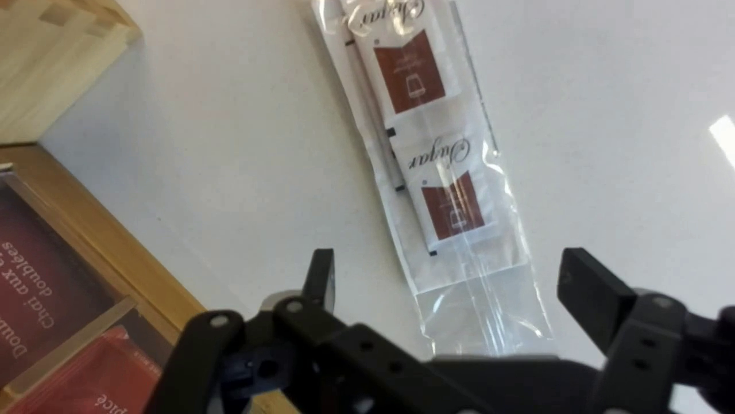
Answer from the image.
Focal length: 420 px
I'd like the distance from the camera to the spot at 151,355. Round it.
~7 inches

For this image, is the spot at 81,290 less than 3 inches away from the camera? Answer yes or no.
No

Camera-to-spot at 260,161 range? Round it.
~7 inches

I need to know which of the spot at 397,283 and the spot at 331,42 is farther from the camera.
The spot at 397,283

